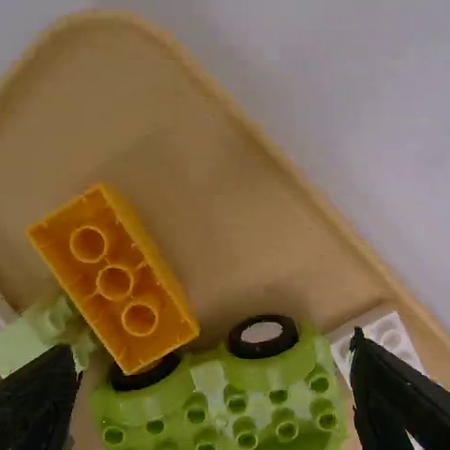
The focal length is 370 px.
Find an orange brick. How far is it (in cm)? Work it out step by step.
Position in the image: (93, 243)
Edges: (67, 204), (166, 353)
Size in the image = sqrt((166 - 67)^2 + (353 - 204)^2) = 179 px
Actual size: about 6.4 cm
Depth = focal length * actual size / size in the image = 370 * 6.4 / 179 = 13.2 cm
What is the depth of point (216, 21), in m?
0.140
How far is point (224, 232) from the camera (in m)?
0.151
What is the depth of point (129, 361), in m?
0.135
